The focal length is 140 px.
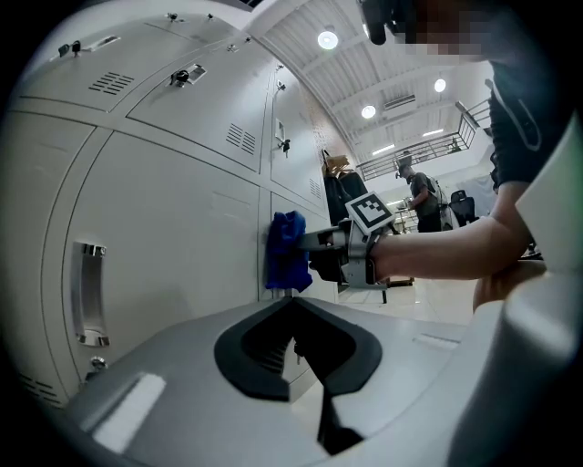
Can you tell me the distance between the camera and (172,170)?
0.144 m

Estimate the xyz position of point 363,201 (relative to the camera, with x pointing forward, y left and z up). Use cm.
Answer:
(21.6, -12.3, 5.3)

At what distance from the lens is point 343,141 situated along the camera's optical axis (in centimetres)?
394.3

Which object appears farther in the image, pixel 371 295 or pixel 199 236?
pixel 371 295

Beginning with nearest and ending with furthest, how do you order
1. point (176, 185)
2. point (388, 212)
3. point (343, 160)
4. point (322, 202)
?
point (176, 185), point (388, 212), point (322, 202), point (343, 160)

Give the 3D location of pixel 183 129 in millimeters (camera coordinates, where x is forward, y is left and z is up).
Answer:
(157, 176, 168)

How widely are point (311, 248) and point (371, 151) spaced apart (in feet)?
18.054

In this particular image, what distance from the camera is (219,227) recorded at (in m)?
0.188

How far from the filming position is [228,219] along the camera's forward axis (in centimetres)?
20.1

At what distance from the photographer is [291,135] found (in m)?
0.439

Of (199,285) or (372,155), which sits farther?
(372,155)

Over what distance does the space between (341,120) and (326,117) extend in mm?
552

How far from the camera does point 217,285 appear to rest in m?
0.165

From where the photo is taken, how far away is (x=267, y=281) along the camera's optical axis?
0.231 metres

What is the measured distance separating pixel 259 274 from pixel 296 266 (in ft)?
0.222

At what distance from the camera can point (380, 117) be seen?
10.392 feet

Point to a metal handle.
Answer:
[87,293]

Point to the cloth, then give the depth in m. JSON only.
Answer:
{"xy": [289, 251], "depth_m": 0.244}

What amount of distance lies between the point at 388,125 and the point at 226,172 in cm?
561.6
